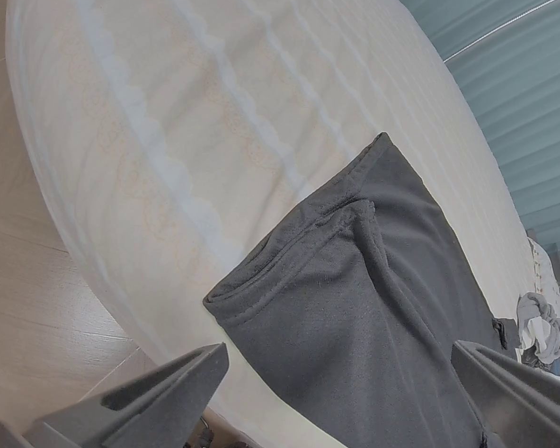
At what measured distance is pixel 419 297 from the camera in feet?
0.692

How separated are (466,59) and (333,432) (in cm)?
179.5

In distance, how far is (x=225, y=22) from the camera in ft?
0.603

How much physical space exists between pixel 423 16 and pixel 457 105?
979 millimetres

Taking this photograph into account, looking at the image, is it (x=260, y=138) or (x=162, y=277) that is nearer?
(x=162, y=277)

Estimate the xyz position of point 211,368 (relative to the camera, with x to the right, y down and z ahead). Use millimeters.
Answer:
(-28, 55, 87)

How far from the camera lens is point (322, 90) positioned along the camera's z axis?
23.3 centimetres

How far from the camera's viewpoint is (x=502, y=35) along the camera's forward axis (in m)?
0.800

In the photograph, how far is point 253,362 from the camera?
13.1 centimetres

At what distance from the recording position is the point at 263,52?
7.95 inches

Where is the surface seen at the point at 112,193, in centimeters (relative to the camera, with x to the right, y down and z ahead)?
(-8.7, -1.5, 11.8)

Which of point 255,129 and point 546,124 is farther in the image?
point 546,124

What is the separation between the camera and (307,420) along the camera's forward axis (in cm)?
13.6

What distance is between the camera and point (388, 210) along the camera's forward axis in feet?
0.730

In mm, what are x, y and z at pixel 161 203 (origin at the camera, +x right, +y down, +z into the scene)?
(-64, -11, 129)

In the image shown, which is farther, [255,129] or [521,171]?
[521,171]

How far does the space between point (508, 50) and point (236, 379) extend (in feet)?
5.989

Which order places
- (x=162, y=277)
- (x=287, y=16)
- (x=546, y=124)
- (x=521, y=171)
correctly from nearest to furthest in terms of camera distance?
(x=162, y=277), (x=287, y=16), (x=546, y=124), (x=521, y=171)

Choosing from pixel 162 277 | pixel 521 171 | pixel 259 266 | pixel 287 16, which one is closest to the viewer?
pixel 162 277

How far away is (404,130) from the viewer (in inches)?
12.53

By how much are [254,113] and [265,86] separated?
0.036 metres

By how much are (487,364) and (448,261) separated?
26.5cm

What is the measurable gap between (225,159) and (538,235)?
7.093 feet
